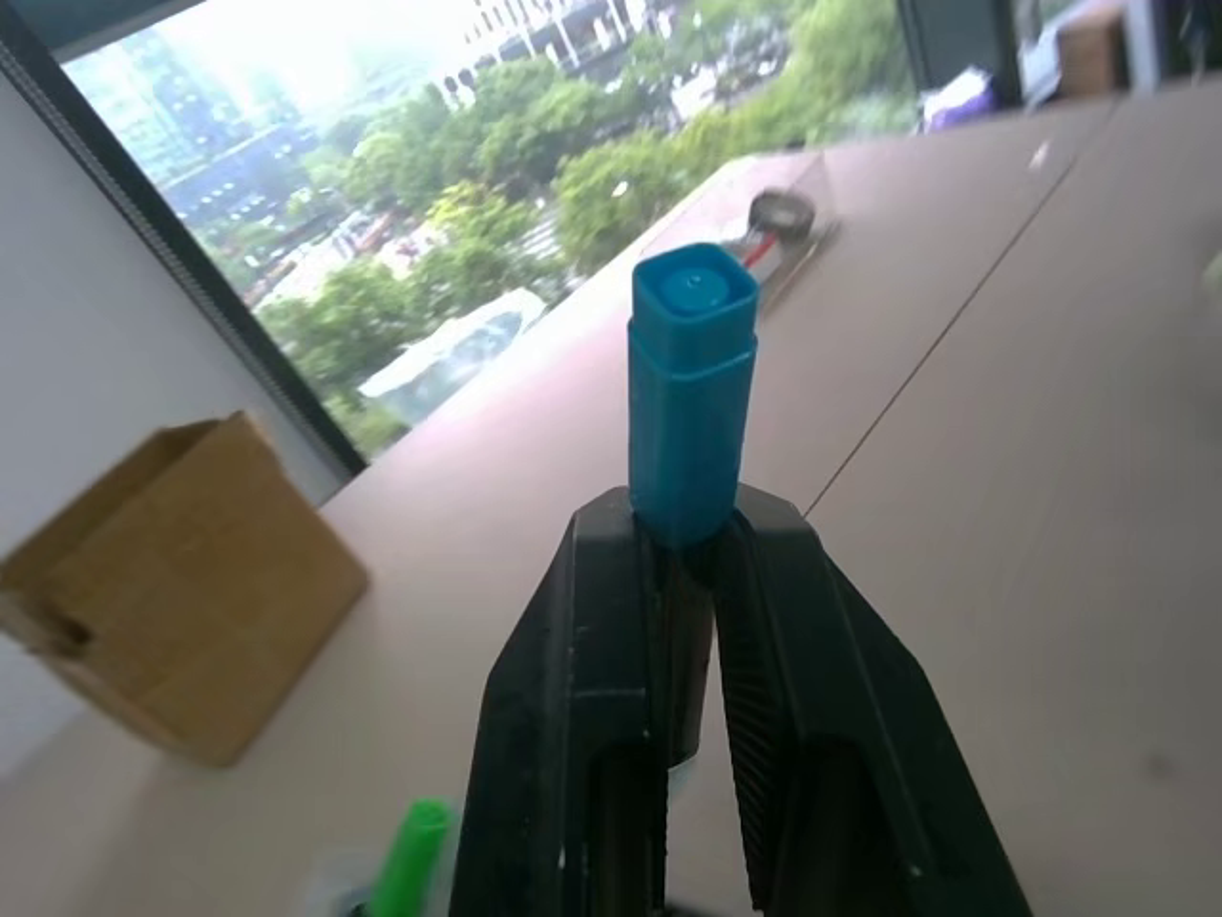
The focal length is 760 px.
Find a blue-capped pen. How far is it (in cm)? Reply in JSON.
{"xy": [690, 392], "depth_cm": 7.3}
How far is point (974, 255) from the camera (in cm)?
42.7
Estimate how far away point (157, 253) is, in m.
0.785
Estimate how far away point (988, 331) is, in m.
0.370
